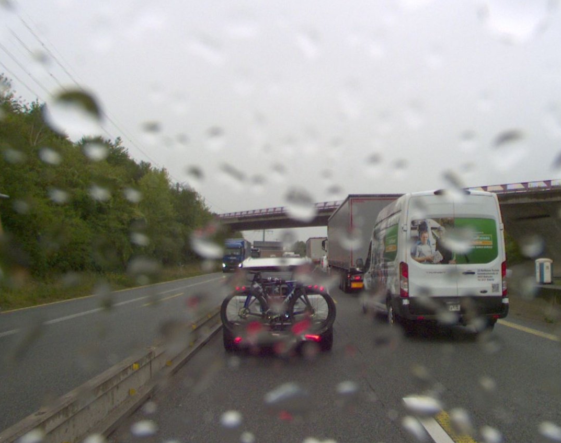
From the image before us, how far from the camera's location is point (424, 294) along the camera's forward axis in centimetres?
891

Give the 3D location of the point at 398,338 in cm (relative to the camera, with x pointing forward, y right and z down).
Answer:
(929, 221, 217)

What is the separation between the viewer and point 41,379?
21.5ft

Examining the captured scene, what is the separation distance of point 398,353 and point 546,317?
5305 millimetres

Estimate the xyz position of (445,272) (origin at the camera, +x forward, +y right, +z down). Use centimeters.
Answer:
(895, 296, 92)

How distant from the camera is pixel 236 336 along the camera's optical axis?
7.10m

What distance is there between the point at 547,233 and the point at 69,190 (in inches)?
1965

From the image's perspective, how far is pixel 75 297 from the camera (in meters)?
21.8

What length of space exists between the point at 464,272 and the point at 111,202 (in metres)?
31.6

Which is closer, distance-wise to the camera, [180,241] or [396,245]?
[396,245]

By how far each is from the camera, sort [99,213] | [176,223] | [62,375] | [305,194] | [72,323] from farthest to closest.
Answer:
[176,223] > [99,213] > [305,194] > [72,323] > [62,375]

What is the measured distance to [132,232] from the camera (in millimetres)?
39911

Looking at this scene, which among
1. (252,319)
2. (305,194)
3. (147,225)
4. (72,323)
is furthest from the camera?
(147,225)

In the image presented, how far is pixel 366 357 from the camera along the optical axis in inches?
300

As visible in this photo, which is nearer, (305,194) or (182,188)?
(305,194)

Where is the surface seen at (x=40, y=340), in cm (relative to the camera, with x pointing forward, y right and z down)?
(967, -458, 227)

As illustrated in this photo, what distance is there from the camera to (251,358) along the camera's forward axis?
702cm

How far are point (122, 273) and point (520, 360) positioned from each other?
1201 inches

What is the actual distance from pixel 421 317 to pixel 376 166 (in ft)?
37.5

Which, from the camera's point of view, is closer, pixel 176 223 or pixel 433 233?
pixel 433 233

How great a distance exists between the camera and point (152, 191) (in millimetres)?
50892

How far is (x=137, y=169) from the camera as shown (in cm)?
7235

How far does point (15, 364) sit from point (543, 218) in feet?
194
